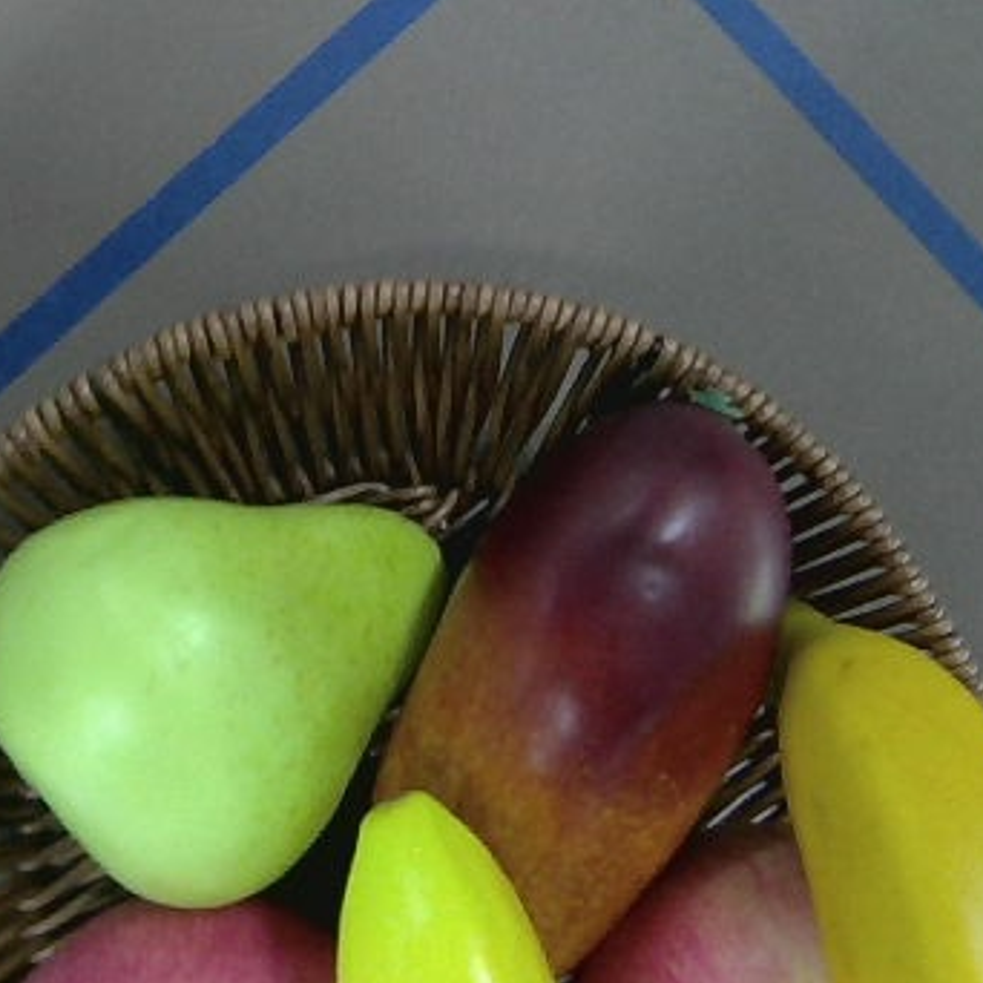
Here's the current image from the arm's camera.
**Give an estimate of the distance between the yellow fruit at <955, 901> and the green pear at <188, 665>. Use cm. Digits only.**
12.4

